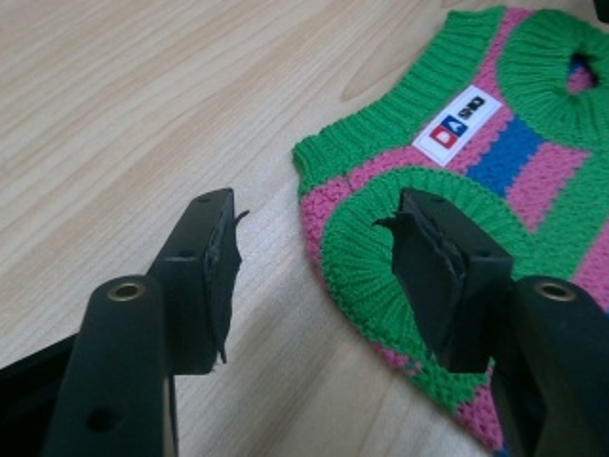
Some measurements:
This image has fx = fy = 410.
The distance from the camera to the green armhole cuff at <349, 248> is 13 cm.
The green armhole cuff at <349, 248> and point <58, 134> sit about 12 cm from each other.
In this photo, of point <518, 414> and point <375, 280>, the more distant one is point <375, 280>.
